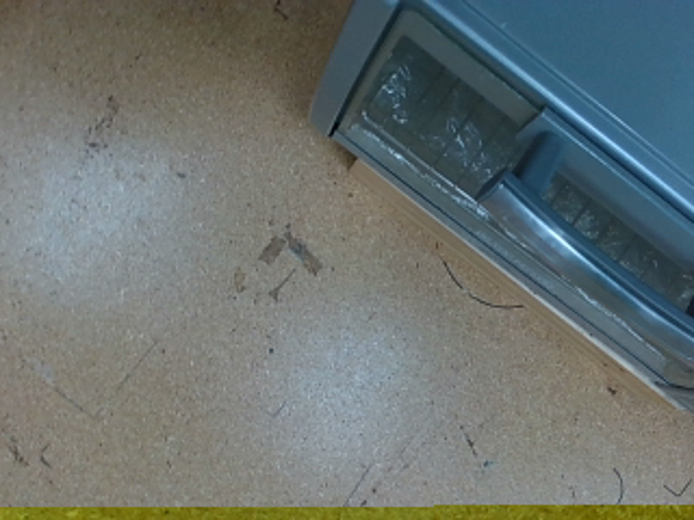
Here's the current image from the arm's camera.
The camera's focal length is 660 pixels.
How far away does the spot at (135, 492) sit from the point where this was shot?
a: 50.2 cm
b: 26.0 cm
a
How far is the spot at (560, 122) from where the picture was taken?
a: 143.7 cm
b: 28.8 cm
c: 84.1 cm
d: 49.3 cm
b
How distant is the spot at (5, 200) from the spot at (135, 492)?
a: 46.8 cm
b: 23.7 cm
b
